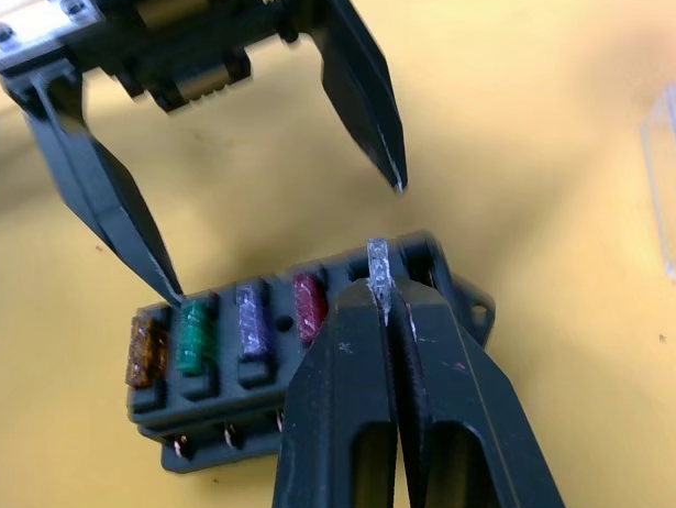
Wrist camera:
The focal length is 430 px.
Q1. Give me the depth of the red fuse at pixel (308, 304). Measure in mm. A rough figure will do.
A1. Approx. 119 millimetres

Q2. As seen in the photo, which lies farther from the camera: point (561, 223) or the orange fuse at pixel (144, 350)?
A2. Point (561, 223)

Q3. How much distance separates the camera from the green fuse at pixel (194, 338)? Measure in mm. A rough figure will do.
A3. Approx. 117 millimetres

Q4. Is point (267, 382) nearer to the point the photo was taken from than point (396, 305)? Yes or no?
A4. No

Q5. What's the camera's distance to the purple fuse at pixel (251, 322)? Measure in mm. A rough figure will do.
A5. Approx. 117 millimetres

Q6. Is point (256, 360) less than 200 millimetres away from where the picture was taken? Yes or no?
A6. Yes

